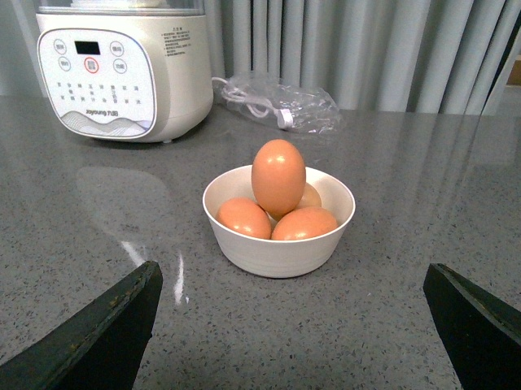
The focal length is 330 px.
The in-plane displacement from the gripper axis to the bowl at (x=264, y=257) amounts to 6 mm to the left and 75 mm down.
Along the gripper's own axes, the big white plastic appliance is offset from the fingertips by 166 mm to the left, 20 mm up and 325 mm forward.
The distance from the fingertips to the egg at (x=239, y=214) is 145 mm.
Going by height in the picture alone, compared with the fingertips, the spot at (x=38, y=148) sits higher.
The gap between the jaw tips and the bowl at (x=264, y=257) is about 120 mm.
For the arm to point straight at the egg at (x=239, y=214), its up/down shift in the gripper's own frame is 62 mm down.
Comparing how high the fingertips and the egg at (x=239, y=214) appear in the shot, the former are lower.
